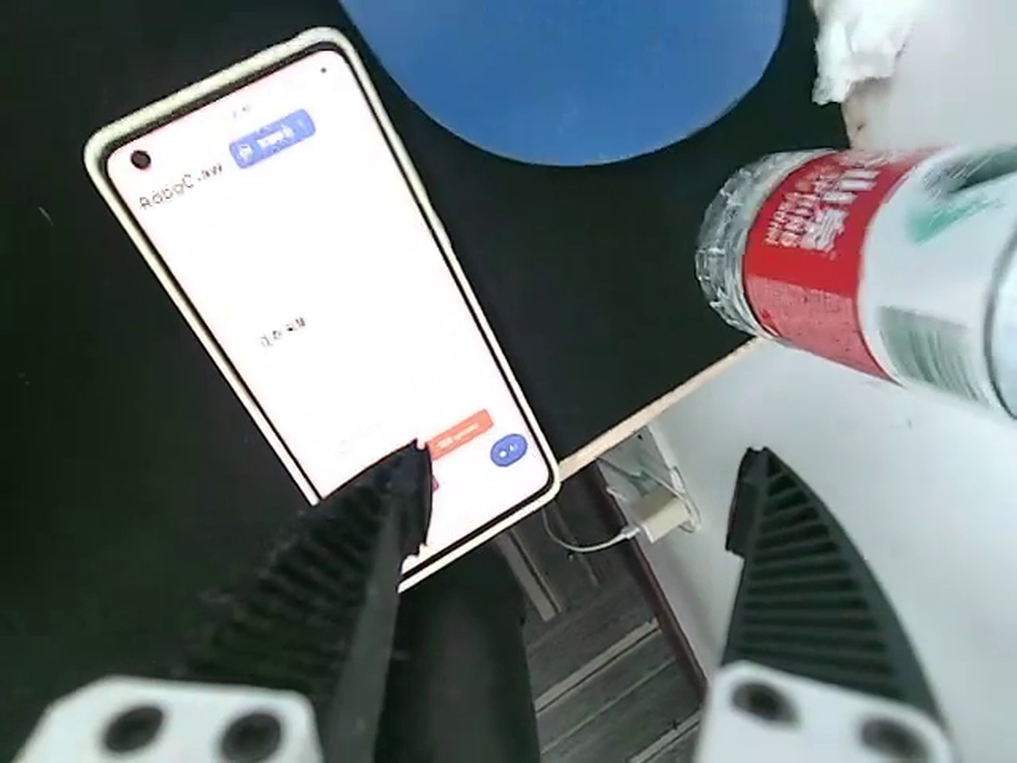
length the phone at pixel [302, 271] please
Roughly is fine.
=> About 165 millimeters.
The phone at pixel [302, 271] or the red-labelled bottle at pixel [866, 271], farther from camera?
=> That's the phone.
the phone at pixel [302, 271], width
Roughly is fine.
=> My estimate is 79 millimeters.
